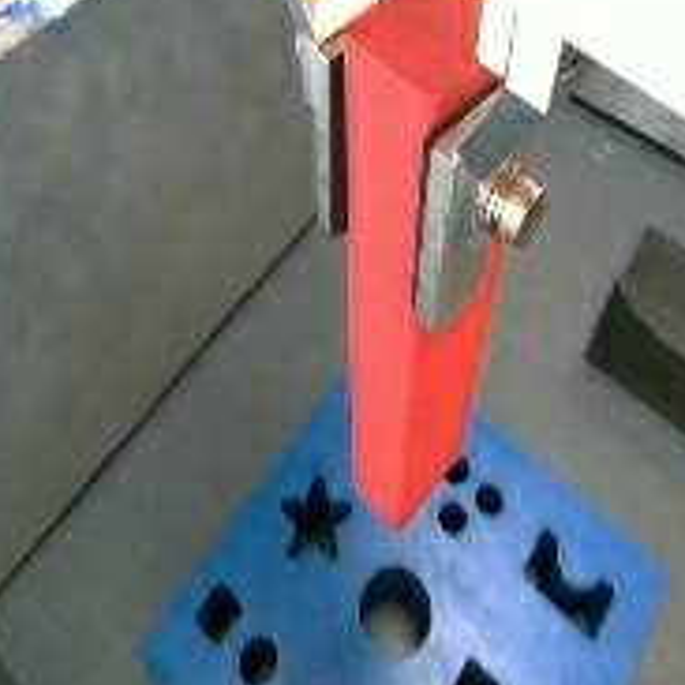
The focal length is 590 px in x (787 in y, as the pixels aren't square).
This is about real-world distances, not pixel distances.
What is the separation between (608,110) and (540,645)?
0.449m

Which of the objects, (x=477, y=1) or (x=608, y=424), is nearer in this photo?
(x=477, y=1)

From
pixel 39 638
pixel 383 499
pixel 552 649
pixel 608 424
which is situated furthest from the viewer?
pixel 608 424

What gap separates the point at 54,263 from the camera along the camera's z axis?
42.0 cm

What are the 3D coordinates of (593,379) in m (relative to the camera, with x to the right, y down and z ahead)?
(0.205, 0.023, 0.472)

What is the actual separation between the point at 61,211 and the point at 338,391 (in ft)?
0.719

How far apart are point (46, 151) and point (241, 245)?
155 millimetres

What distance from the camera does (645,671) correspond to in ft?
1.216

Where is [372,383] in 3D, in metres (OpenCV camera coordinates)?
(0.010, 0.010, 0.189)

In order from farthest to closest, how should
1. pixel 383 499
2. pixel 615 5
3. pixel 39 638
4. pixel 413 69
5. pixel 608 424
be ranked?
pixel 608 424, pixel 39 638, pixel 383 499, pixel 413 69, pixel 615 5

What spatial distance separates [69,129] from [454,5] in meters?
0.374

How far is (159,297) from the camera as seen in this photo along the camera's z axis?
465 mm

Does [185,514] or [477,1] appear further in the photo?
[185,514]

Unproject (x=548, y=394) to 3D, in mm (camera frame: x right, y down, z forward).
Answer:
(166, 32, 467)

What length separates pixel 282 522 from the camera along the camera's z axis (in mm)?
370

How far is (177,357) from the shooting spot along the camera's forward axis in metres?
0.473

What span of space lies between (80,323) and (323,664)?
25.3 cm

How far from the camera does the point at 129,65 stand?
450mm

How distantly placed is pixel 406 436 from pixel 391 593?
0.223 m

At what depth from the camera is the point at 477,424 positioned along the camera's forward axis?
0.397 meters

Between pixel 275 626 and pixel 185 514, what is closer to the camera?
pixel 275 626

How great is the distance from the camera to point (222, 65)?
19.44 inches

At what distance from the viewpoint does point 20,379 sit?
0.408 metres
